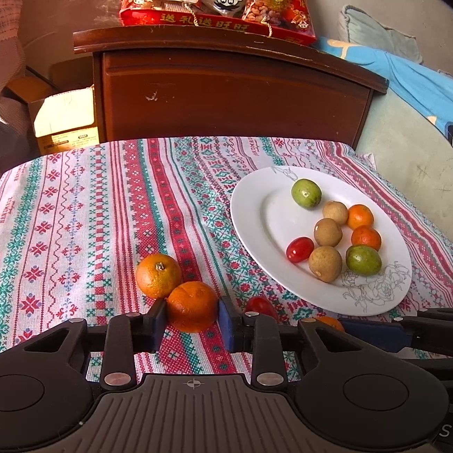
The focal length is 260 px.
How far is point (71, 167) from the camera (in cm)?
27.4
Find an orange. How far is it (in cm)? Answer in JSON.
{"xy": [193, 302], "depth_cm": 13.8}
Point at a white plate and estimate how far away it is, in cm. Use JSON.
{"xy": [266, 216], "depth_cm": 24.0}
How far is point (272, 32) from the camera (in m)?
0.386
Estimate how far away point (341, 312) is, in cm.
16.1
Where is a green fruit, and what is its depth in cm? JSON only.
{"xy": [363, 260], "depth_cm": 18.5}
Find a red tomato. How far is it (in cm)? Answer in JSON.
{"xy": [301, 247], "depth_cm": 19.6}
